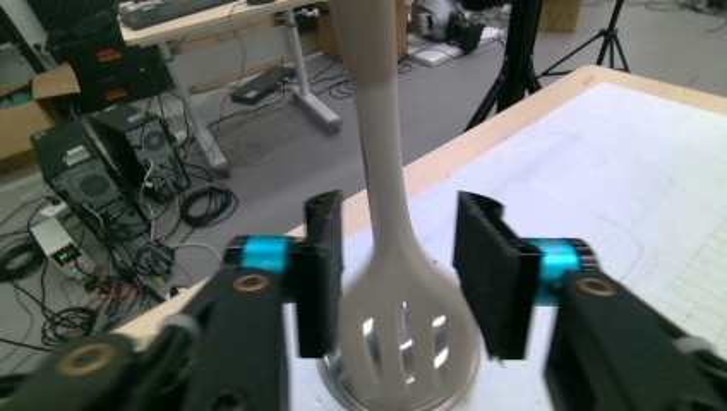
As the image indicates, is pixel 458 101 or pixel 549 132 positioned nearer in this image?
pixel 549 132

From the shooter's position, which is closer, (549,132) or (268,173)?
(549,132)

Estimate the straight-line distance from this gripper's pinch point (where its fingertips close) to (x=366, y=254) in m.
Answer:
0.31

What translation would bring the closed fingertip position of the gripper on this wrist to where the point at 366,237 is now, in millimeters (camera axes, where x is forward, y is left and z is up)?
(326, 7, -30)

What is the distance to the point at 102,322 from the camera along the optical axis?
1.12m

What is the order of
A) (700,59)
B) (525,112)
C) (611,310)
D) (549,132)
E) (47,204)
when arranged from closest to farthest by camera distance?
(611,310), (549,132), (525,112), (47,204), (700,59)

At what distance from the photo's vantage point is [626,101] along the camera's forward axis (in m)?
0.61

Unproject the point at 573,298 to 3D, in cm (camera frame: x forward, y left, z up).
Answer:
(6.6, -3.7, -1.7)

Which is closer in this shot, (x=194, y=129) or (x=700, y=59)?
(x=194, y=129)

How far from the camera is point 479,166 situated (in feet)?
1.69

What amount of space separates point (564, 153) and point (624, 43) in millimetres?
2463

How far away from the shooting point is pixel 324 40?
2.46 m

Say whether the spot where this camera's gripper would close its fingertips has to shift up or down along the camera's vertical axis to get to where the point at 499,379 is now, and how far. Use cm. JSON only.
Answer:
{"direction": "down", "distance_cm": 13.8}

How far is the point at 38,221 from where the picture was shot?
1530 mm

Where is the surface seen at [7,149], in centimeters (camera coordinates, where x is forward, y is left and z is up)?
(176.3, 169.7, 26.6)

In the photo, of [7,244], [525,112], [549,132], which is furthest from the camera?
[7,244]

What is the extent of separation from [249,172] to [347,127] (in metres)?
0.52

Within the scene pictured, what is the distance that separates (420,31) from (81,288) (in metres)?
2.32

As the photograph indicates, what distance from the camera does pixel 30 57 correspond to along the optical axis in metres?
1.99

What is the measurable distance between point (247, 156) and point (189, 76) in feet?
1.44

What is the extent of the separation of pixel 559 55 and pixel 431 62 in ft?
2.61

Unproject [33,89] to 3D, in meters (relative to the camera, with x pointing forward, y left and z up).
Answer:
(1.800, 1.610, 0.564)

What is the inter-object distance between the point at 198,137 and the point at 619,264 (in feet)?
5.71

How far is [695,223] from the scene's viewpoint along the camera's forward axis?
0.41 meters

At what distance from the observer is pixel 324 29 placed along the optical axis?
2.42m

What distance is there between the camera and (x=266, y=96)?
2165 mm

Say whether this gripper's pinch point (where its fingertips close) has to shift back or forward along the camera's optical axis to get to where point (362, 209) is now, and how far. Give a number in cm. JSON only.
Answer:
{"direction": "forward", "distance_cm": 36.3}
